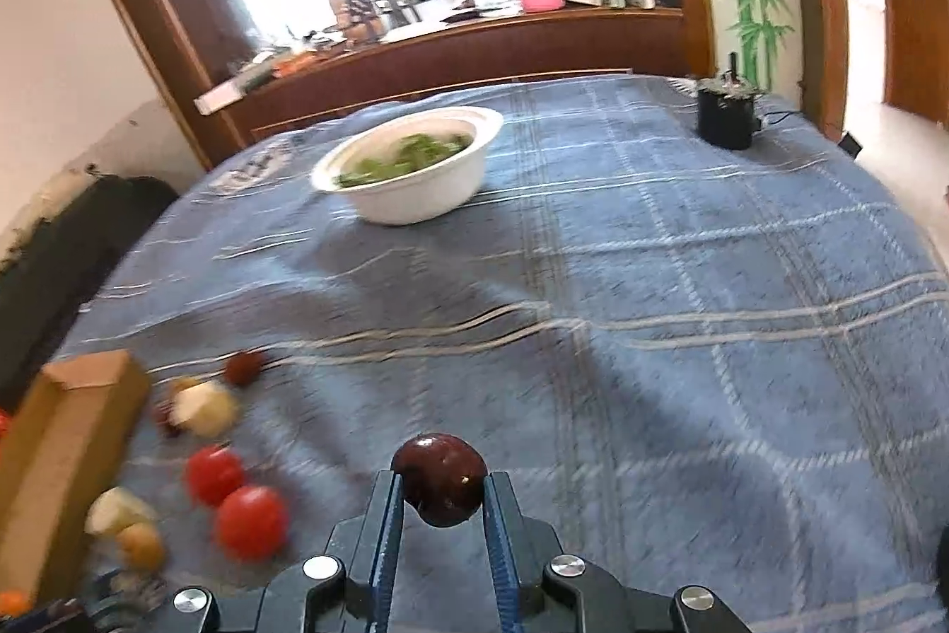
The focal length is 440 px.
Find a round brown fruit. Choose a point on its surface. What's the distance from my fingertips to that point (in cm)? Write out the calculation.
Where the fingertips would meet: at (442, 492), depth ≈ 12.9 cm
Round brown fruit: at (441, 471), depth ≈ 12.1 cm
Ahead = object depth − fingertip depth = 12.1 − 12.9 = -0.8 cm
Right of the fingertips ≈ 0.0 cm
Down from the fingertips ≈ -0.9 cm
Total distance = √(ahead² + right² + down²) = √((-0.8)² + 0.0² + (-0.9)²) = 1.2 cm
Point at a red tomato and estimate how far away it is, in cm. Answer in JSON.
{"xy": [252, 519], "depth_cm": 16.9}
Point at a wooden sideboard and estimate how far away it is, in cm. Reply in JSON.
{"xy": [563, 43], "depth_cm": 53.8}
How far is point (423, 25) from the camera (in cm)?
67.5
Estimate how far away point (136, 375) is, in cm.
27.9
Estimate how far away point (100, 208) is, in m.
0.956
